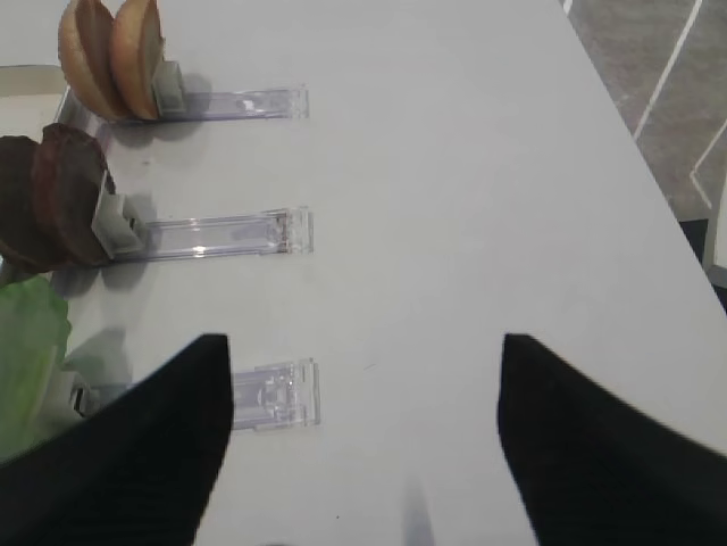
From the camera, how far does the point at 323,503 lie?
0.969 ft

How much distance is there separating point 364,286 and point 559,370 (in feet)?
0.926

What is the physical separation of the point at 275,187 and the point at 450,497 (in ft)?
0.841

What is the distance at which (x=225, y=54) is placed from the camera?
1.775ft

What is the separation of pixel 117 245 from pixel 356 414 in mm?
200

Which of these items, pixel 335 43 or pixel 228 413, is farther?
pixel 335 43

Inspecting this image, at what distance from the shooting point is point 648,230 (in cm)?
41.3

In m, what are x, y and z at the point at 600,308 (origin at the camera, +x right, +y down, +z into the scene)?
(0.155, 0.035, 0.371)

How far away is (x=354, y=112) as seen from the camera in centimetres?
49.2

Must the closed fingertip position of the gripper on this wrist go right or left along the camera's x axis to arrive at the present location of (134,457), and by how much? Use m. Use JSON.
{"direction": "left", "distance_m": 0.031}

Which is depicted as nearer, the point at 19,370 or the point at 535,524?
the point at 535,524

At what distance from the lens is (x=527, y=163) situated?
455mm

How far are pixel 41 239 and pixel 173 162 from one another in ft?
0.469

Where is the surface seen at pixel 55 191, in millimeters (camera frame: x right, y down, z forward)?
(-179, -37, 321)

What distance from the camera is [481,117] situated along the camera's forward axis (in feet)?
1.608

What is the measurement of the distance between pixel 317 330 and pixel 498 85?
30.3 cm

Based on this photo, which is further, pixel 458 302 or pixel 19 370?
pixel 458 302

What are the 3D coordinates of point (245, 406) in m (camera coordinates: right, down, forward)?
(-0.071, 0.089, 0.327)

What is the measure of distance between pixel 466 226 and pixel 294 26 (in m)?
0.306

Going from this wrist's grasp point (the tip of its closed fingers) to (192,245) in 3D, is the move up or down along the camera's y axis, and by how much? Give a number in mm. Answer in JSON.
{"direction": "up", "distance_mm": 33}

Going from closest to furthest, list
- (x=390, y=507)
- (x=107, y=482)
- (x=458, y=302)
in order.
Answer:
(x=107, y=482) < (x=390, y=507) < (x=458, y=302)

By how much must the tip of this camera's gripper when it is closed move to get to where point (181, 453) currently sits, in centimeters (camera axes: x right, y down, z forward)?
(-3.0, 0.8, -3.0)

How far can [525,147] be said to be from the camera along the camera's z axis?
0.467 metres

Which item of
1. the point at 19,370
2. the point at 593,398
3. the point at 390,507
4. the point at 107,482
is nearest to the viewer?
the point at 107,482

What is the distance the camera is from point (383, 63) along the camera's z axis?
0.537 metres

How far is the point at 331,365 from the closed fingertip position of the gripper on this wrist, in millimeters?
226

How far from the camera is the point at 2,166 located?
1.026 feet
